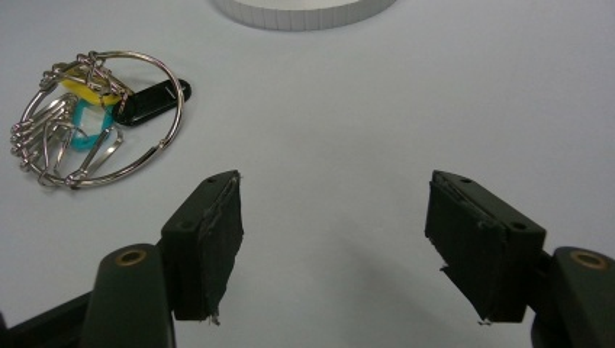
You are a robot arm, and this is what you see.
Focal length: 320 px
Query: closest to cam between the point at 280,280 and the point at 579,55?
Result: The point at 280,280.
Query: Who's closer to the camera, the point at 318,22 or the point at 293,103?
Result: The point at 293,103.
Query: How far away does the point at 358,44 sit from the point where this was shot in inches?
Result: 8.6 inches.
